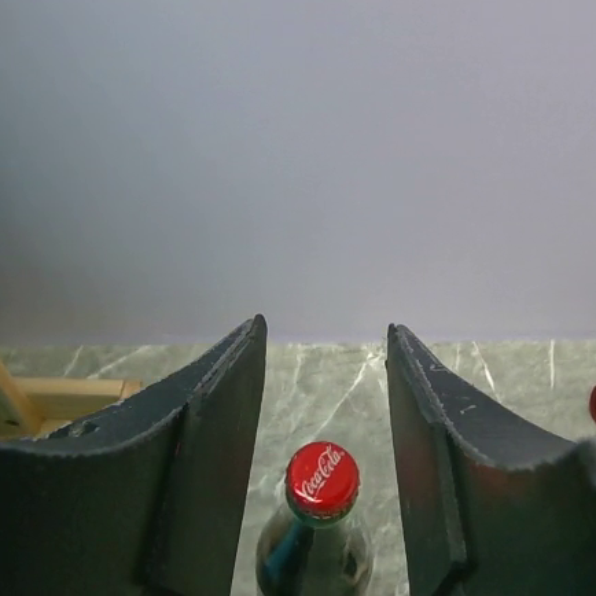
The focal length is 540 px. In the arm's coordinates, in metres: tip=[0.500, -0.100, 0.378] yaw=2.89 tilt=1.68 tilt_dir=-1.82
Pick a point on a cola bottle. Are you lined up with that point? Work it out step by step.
Cola bottle: at (313, 547)
Where the gripper would land if it went straight down: (313, 458)
Offset right in the picture: about 0.003 m
Offset up in the picture: about -0.013 m
Picture right, in the arm's axes = (cos(yaw), sin(yaw)) = (cos(2.89), sin(2.89)) = (-0.969, 0.249)
Picture up, in the arm's axes = (-sin(yaw), cos(yaw)) = (-0.249, -0.969)
Move = offset right * picture right + offset up * picture up = 0.003 * (-0.969, 0.249) + (-0.013) * (-0.249, -0.969) = (0.000, 0.013) m
Target = tip + move = (0.500, -0.100) + (0.000, 0.013) = (0.500, -0.087) m
Length of the move = sqrt(0.000^2 + 0.013^2) = 0.013 m
Lined up (within 0.02 m)? 0.013 < 0.02, so yes
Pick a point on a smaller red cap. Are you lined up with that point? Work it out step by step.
Smaller red cap: at (323, 478)
Where the gripper would land if it went straight down: (313, 458)
Offset right in the picture: about 0.004 m
Offset up in the picture: about -0.007 m
Picture right, in the arm's axes = (cos(yaw), sin(yaw)) = (cos(2.89), sin(2.89)) = (-0.969, 0.249)
Picture up, in the arm's axes = (-sin(yaw), cos(yaw)) = (-0.249, -0.969)
Move = offset right * picture right + offset up * picture up = 0.004 * (-0.969, 0.249) + (-0.007) * (-0.249, -0.969) = (-0.002, 0.008) m
Target = tip + move = (0.500, -0.100) + (-0.002, 0.008) = (0.498, -0.092) m
Length of the move = sqrt((-0.002)^2 + 0.008^2) = 0.008 m
Lined up (within 0.02 m)? 0.008 < 0.02, so yes
